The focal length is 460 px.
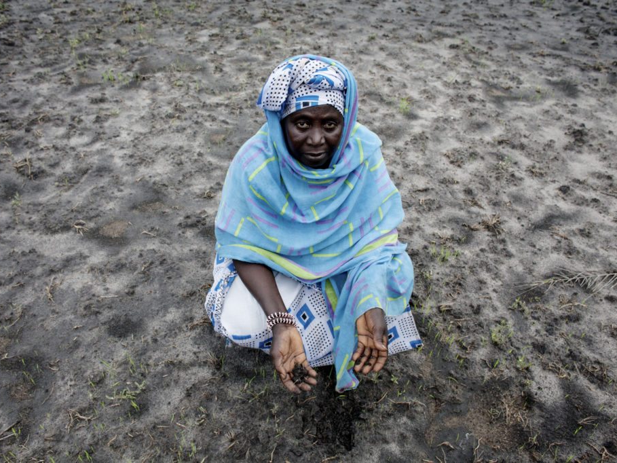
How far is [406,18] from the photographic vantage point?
22.4 ft

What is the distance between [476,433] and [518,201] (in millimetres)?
2025

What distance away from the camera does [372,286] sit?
2.00 metres

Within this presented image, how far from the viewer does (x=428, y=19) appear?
682 cm

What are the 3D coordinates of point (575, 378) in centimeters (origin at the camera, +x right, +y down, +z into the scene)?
(140, 77, 246)

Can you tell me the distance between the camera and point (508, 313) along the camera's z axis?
110 inches

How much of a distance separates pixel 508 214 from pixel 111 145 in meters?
3.31

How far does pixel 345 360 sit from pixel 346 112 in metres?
1.10

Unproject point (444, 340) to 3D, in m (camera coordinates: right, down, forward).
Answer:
(0.76, 0.61, 2.61)

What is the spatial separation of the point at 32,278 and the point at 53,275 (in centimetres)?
12

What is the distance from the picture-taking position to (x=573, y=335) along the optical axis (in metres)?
2.67

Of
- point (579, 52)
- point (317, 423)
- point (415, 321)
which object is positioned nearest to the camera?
point (317, 423)

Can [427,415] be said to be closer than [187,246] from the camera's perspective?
Yes

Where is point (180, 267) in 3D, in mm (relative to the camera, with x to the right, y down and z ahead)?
(-835, 232, 2967)

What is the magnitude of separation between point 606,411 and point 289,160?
199 centimetres

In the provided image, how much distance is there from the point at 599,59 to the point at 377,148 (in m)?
5.15

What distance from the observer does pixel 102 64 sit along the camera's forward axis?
513cm

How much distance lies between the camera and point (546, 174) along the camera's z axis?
392 centimetres

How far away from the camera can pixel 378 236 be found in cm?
223

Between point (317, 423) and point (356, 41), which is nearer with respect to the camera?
point (317, 423)

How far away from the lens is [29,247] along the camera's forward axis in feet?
9.87

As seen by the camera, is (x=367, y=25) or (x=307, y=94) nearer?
(x=307, y=94)

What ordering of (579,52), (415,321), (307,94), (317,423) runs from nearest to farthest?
(307,94) < (317,423) < (415,321) < (579,52)
